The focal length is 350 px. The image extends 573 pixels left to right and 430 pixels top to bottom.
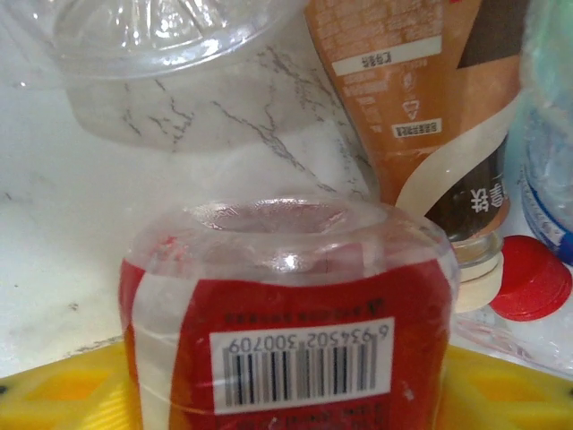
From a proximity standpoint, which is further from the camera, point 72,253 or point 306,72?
point 306,72

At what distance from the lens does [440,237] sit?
3.77 inches

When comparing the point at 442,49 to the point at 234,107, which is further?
the point at 234,107

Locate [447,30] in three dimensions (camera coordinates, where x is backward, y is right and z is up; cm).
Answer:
(-6.8, 3.1, 3.7)

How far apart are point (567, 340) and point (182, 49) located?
227 mm

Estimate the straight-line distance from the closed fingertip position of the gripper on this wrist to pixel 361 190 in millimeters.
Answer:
59

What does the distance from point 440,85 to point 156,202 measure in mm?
75

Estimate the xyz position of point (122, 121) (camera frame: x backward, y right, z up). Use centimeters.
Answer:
(-8.9, -4.2, 2.5)

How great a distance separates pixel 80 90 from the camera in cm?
8.5

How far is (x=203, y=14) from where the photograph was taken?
9.5 cm

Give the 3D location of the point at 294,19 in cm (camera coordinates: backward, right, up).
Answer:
(-10.5, 0.2, 6.0)

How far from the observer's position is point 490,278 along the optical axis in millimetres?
104

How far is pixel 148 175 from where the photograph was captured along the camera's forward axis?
0.305ft

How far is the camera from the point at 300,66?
0.353 feet

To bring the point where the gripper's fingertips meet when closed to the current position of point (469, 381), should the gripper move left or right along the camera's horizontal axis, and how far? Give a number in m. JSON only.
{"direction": "right", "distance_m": 0.035}

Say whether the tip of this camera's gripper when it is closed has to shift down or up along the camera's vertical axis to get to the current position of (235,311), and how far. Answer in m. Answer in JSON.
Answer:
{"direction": "up", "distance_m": 0.023}

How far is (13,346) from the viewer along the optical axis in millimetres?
84

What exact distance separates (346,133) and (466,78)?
0.047m

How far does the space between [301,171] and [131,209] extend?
5.1 cm

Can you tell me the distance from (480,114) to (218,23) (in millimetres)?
72

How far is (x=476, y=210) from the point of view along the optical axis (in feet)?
0.306

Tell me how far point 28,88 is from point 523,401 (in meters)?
0.120

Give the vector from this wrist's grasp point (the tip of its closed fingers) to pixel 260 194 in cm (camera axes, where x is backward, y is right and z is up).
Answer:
(-1.3, -0.8, 4.3)

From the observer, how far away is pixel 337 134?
115 millimetres

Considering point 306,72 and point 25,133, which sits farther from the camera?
point 306,72
